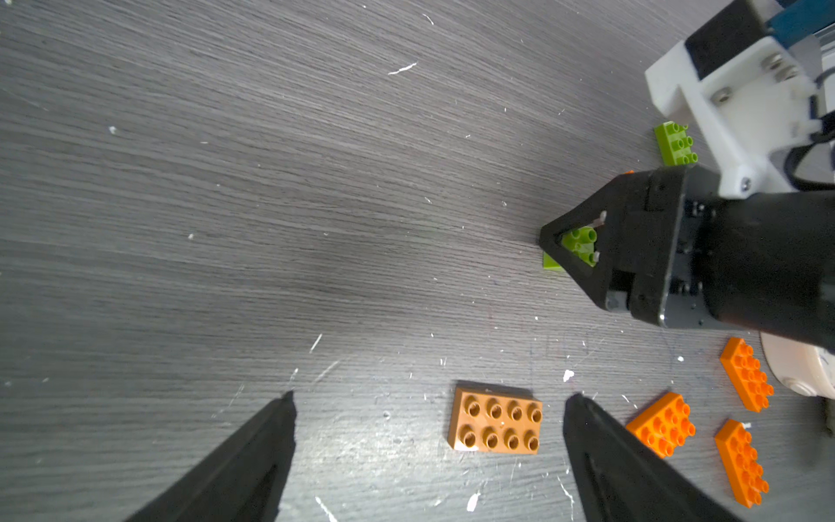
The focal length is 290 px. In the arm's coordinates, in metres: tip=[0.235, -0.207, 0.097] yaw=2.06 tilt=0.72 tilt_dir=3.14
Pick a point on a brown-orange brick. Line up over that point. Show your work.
Brown-orange brick: at (495, 423)
Going straight down, the gripper lands at: (369, 364)
Offset right in the picture ≈ 0.080 m
Offset up in the picture ≈ -0.038 m
Picture right, in the arm's axes = (cos(yaw), sin(yaw)) = (cos(2.06), sin(2.06)) = (-0.470, 0.883)
Picture up, in the arm's axes = (-sin(yaw), cos(yaw)) = (-0.883, -0.470)
Move = offset right × picture right + offset up × picture up = 0.080 × (-0.470, 0.883) + (-0.038) × (-0.883, -0.470) = (-0.004, 0.089) m
New position = tip + move = (0.235, -0.207) + (-0.004, 0.089) = (0.231, -0.118) m
Distance to move = √((-0.004)² + 0.089²) = 0.089 m
Lined up to begin with (within 0.02 m)? 0.089 ≥ 0.02, so no
